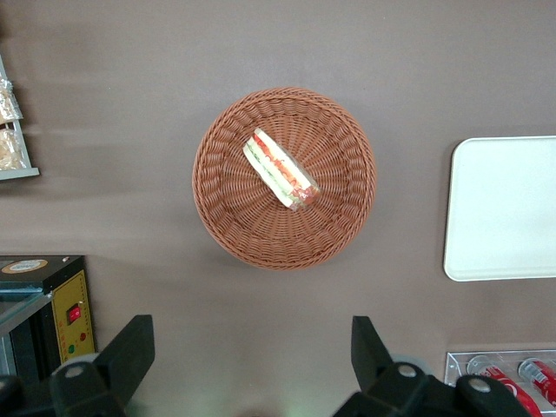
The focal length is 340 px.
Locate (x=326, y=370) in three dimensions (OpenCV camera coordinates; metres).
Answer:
(0.092, 0.317, 0.676)

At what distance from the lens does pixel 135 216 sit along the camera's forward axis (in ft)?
1.958

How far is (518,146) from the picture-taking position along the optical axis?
0.589 meters

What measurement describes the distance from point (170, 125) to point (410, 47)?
41.7cm

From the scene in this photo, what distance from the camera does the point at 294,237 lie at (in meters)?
0.598

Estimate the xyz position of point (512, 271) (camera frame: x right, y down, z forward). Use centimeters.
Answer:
(44.4, 11.2, 64.1)

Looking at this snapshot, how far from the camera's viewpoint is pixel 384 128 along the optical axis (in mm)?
577

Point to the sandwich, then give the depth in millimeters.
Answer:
(280,169), 484 millimeters

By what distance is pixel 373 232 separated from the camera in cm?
61.7

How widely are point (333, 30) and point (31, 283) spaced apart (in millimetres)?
601

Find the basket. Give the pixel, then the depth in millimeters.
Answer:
(217, 200), 572 millimeters

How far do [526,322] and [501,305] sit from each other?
66 millimetres

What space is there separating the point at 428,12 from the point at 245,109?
0.337 meters

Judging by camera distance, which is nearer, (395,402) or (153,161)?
(395,402)

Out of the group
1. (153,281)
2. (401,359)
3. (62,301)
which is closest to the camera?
(62,301)

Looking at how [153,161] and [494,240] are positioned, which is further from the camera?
[494,240]

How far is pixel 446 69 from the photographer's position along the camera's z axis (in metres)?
0.559

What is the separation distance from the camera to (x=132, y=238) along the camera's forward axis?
0.606 m

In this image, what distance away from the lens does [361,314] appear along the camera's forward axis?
2.138 feet

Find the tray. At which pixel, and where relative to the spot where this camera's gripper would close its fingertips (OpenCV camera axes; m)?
[504,208], offset (0.422, -0.060, 0.450)
